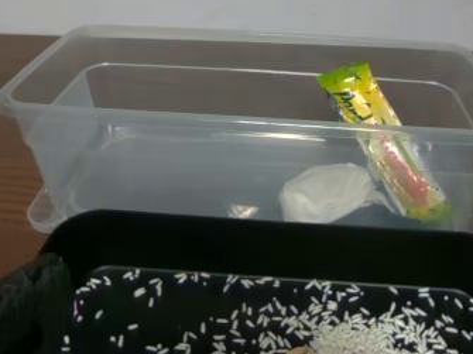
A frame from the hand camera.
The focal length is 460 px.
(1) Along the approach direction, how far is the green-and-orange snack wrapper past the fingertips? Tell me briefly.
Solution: Still 24.5 cm.
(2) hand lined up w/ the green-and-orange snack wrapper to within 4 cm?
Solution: No.
